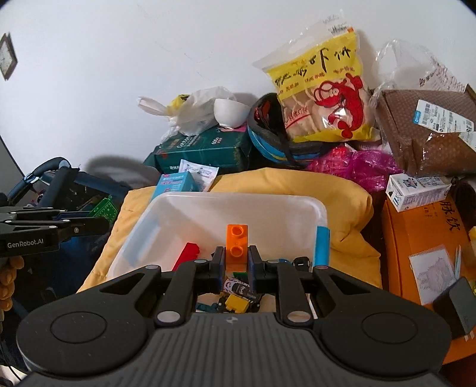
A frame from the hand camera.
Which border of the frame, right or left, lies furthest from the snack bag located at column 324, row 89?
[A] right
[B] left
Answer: B
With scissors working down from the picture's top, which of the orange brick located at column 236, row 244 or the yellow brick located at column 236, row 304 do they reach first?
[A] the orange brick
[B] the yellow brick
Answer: A
